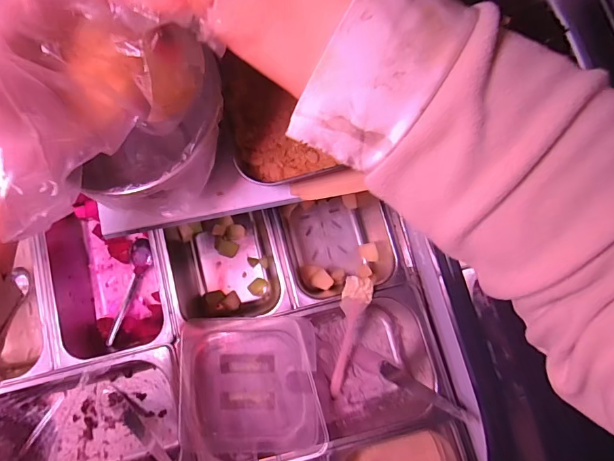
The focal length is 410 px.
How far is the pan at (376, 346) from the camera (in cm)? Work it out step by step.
Edge pixels: (339, 304), (365, 433)
Physical span across the view ≈ 18.9 cm
Span in pixels = √((365 - 339)² + (433 - 304)²) = 132 px
Distance from the camera = focal length · physical span / span in pixels = 410 · 18.9 / 132 = 58.7 cm
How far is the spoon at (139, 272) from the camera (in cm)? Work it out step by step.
Edge pixels: (141, 238), (112, 347)
Physical span across the view ≈ 17.3 cm
Span in pixels = √((141 - 112)² + (347 - 238)²) = 113 px
Distance from the camera = focal length · physical span / span in pixels = 410 · 17.3 / 113 = 62.8 cm
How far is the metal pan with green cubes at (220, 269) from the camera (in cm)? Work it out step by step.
Edge pixels: (172, 276), (282, 261)
Physical span across the view ≈ 16.9 cm
Span in pixels = √((282 - 172)² + (276 - 261)²) = 111 px
Distance from the camera = focal length · physical span / span in pixels = 410 · 16.9 / 111 = 62.4 cm
